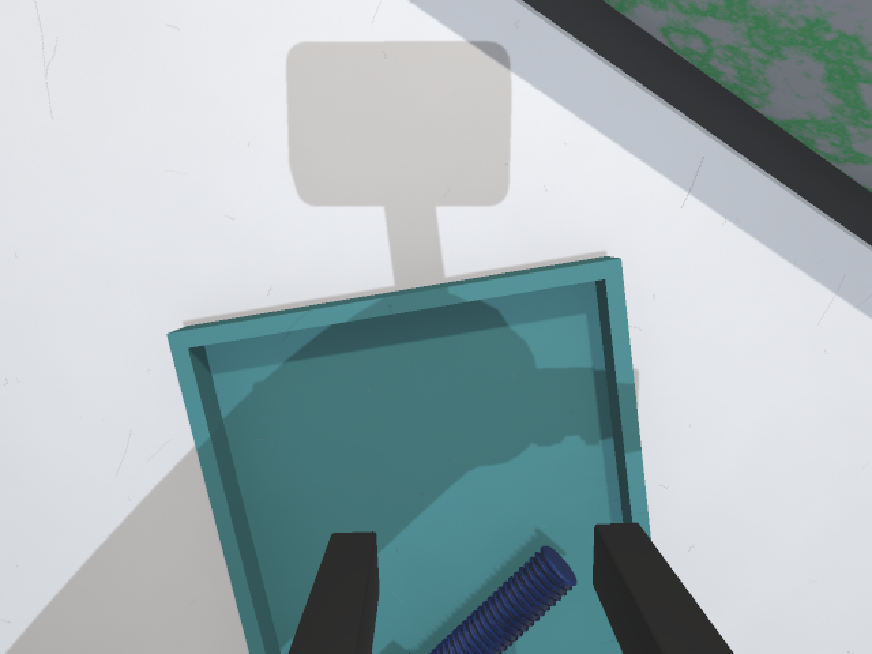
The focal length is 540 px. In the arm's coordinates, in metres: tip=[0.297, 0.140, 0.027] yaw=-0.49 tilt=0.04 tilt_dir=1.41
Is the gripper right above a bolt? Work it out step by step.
Bolt: pixel (512, 606)
Where the gripper would land: (468, 440)
Error right in the image ≈ 0.013 m
Error up in the image ≈ -0.051 m
Image right, in the arm's axes = (cos(yaw), sin(yaw)) = (cos(-0.49), sin(-0.49)) = (0.882, -0.471)
Image up, in the arm's axes = (-sin(yaw), cos(yaw)) = (0.471, 0.882)
Move = error right × image right + error up × image up = 0.013 × (0.882, -0.471) + (-0.051) × (0.471, 0.882) = (-0.013, -0.051) m
Goal = tip + move = (0.297, 0.140) + (-0.013, -0.051) = (0.284, 0.089) m
Distance to move = √((-0.013)² + (-0.051)²) = 0.053 m
Lined up (within 0.02 m)? 0.053 ≥ 0.02, so no
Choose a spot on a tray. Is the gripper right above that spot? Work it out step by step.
Tray: pixel (421, 447)
Where the gripper would land: (468, 440)
Error right in the image ≈ -0.016 m
Error up in the image ≈ -0.003 m
Image right, in the arm's axes = (cos(yaw), sin(yaw)) = (cos(-0.49), sin(-0.49)) = (0.882, -0.471)
Image up, in the arm's axes = (-sin(yaw), cos(yaw)) = (0.471, 0.882)
Move = error right × image right + error up × image up = -0.016 × (0.882, -0.471) + (-0.003) × (0.471, 0.882) = (-0.016, 0.005) m
Goal = tip + move = (0.297, 0.140) + (-0.016, 0.005) = (0.281, 0.145) m
Distance to move = √((-0.016)² + 0.005²) = 0.017 m
Lined up (within 0.02 m)? 0.017 < 0.02, so yes
